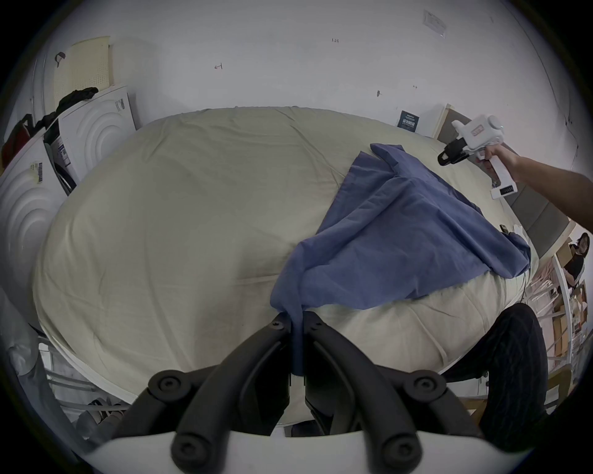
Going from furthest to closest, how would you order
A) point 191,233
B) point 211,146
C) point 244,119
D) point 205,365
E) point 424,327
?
point 244,119 > point 211,146 > point 191,233 > point 424,327 > point 205,365

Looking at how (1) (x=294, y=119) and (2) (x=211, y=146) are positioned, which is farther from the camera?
(1) (x=294, y=119)

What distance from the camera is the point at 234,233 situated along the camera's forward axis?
0.223 m

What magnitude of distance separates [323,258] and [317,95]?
1.102m

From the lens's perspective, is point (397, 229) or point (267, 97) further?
point (267, 97)

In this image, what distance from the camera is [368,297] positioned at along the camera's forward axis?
165mm

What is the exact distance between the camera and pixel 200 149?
367mm

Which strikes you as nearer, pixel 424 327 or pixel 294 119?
pixel 424 327

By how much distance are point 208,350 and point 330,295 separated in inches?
5.20

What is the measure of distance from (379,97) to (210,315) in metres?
1.371

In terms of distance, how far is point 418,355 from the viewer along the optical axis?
0.453 ft

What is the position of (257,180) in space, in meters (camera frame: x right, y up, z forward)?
(-0.070, 0.101, 0.296)

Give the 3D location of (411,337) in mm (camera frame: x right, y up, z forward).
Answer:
(132, -115, 152)

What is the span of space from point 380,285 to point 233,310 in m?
0.158

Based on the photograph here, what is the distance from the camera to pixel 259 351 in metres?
0.064

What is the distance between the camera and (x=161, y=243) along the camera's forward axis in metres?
0.199

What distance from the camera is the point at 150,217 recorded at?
0.732 feet

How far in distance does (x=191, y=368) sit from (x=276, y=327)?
0.413 feet

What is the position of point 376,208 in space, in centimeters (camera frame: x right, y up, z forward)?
(11.5, 4.2, 23.6)

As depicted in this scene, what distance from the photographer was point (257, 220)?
0.785ft

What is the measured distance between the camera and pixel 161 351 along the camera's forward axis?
121 millimetres

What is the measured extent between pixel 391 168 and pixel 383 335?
13.94 inches

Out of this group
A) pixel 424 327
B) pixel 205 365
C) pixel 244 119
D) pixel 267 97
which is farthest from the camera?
pixel 267 97
